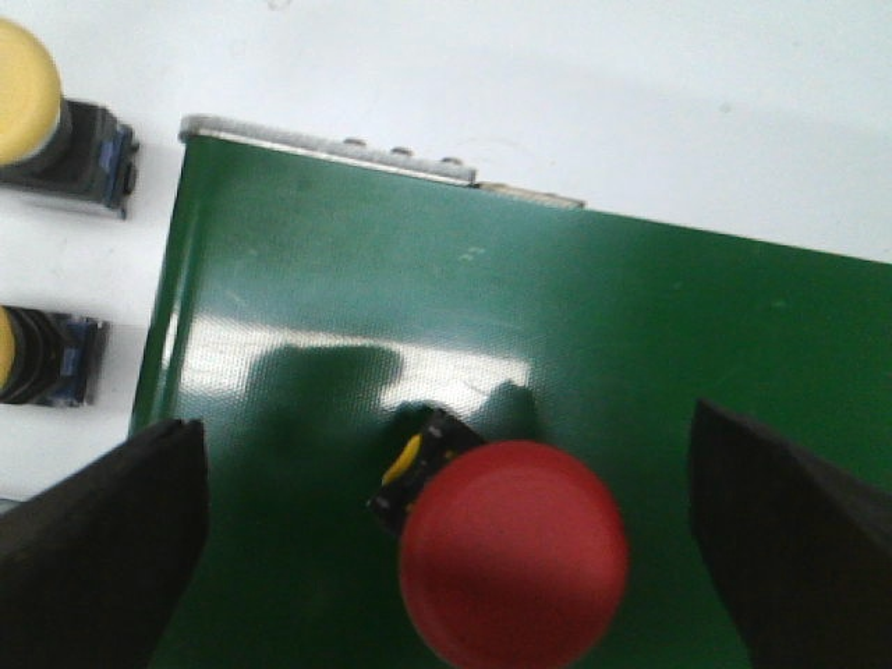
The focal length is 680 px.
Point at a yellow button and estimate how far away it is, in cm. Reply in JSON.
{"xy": [29, 75], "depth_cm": 17.0}
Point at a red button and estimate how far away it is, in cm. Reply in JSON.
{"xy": [516, 549], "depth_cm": 11.1}
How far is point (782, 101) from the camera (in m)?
0.284
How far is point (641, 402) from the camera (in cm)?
19.2
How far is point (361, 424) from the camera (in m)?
0.181
